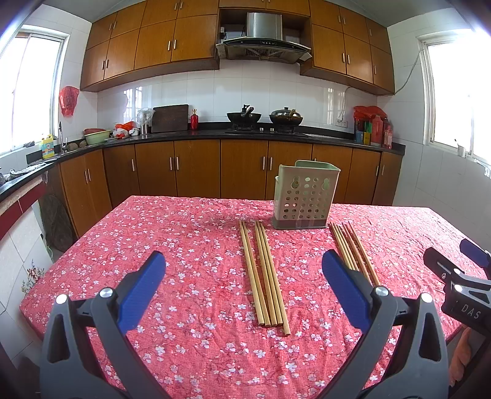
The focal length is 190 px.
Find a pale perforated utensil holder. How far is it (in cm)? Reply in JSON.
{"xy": [306, 186], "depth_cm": 37.3}
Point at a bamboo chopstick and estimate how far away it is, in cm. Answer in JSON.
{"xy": [287, 331], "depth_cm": 18.0}
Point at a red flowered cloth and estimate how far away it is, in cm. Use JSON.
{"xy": [198, 337], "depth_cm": 17.4}
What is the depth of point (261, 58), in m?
1.531
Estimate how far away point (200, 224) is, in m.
0.418
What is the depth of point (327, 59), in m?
1.311
